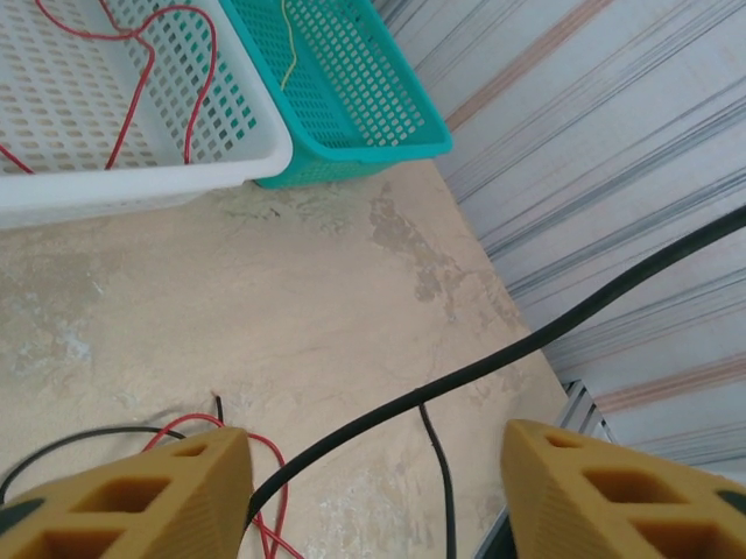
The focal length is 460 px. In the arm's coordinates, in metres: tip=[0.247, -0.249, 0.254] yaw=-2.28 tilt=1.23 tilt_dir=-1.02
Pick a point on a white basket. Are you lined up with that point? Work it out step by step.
White basket: at (68, 84)
Spot straight below the gripper: (76, 548)
Offset right in the picture ≈ -0.121 m
Offset up in the picture ≈ 0.299 m
Picture right, in the arm's axes = (cos(yaw), sin(yaw)) = (cos(-2.28), sin(-2.28)) = (-0.651, -0.759)
Picture up, in the arm's axes = (-sin(yaw), cos(yaw)) = (0.759, -0.651)
Move = offset right × picture right + offset up × picture up = -0.121 × (-0.651, -0.759) + 0.299 × (0.759, -0.651) = (0.306, -0.103) m
Goal = tip + move = (0.247, -0.249) + (0.306, -0.103) = (0.553, -0.352) m
Distance to move = √(0.306² + (-0.103)²) = 0.323 m
Lined up (within 0.02 m)? 0.323 ≥ 0.02, so no
